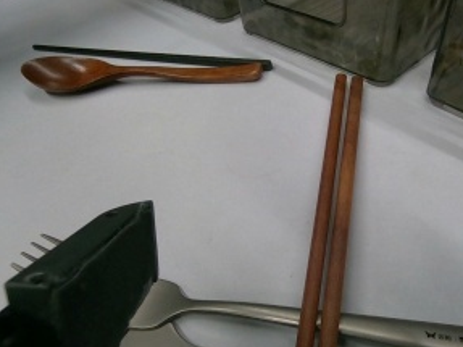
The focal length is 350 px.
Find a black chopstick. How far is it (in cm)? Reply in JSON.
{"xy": [175, 58], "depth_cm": 28.1}
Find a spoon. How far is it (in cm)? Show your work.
Position in the image: (63, 75)
Endpoints: (23, 75), (260, 75)
Span in pixels = 260 - 23 = 237 px
True span ~ 17.8 cm
Distance from the camera = focal length * true span / span in pixels = 350 * 17.8 / 237 = 26.3 cm
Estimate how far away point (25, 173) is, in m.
0.211
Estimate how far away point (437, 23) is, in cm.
23.1
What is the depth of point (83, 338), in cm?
5.9
